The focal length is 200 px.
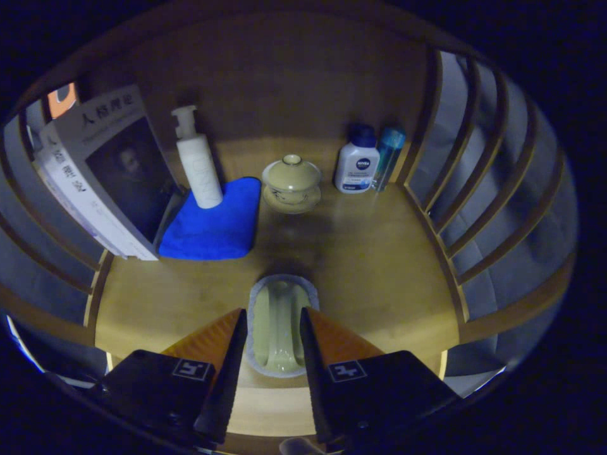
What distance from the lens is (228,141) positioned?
0.256 meters

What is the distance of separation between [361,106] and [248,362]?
391 mm

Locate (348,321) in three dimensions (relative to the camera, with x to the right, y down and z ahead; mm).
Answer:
(54, 120, 201)

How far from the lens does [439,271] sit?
244mm

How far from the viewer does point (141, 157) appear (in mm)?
198

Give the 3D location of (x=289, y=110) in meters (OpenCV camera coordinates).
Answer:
(-0.014, -0.180, 0.229)

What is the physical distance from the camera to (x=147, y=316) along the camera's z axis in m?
0.176

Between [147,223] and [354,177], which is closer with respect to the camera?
[147,223]

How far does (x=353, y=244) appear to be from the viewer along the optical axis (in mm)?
270

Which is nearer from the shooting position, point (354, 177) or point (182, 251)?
point (182, 251)

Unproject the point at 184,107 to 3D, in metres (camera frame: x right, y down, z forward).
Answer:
(-0.141, -0.176, 0.178)

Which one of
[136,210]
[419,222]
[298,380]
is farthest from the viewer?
[419,222]

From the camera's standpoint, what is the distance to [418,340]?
180 mm

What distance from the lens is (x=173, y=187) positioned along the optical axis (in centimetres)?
29.5

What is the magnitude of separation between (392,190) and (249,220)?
0.868ft

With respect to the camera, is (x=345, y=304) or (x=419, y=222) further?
(x=419, y=222)

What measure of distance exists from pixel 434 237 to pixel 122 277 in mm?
483

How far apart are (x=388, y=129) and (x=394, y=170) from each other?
10.9cm

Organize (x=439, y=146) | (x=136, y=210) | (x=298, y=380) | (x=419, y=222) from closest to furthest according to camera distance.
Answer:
(x=298, y=380)
(x=136, y=210)
(x=439, y=146)
(x=419, y=222)

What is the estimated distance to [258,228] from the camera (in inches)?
10.96

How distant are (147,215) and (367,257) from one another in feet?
1.017

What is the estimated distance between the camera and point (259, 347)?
14.1cm

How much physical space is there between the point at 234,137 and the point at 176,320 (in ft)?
0.952
